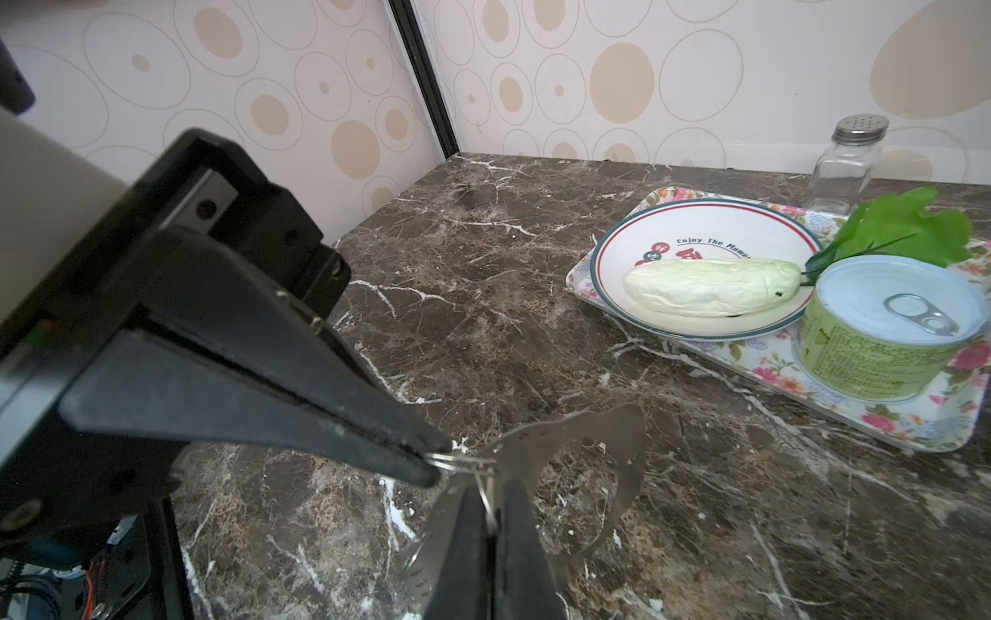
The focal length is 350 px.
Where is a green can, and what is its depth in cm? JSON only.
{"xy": [879, 342], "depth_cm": 21.0}
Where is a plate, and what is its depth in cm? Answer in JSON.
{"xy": [696, 224], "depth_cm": 39.1}
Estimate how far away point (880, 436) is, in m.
0.22
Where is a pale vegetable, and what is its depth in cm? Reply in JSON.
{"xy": [708, 287], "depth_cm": 28.6}
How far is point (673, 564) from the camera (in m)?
0.21
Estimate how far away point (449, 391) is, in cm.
35.3
